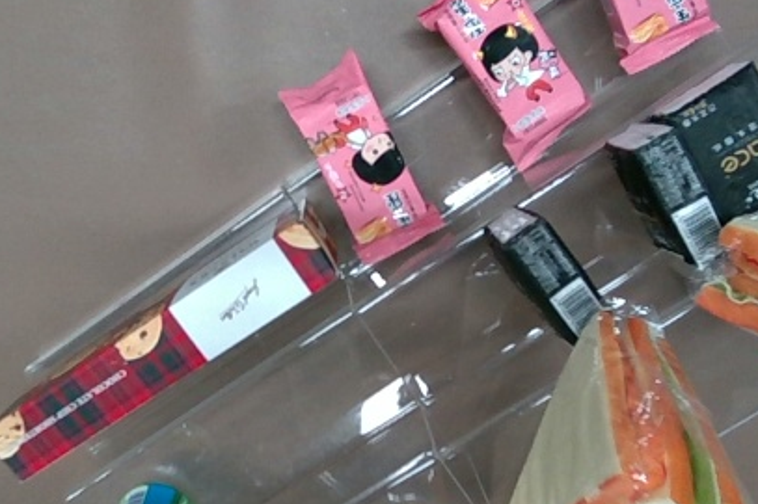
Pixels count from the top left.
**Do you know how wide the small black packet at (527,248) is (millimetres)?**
32 millimetres

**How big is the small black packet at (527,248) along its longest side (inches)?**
2.9 inches

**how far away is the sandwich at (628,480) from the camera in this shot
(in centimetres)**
28.6 centimetres

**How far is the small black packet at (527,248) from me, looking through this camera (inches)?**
14.6 inches

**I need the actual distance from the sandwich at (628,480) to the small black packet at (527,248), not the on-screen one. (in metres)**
0.130 metres

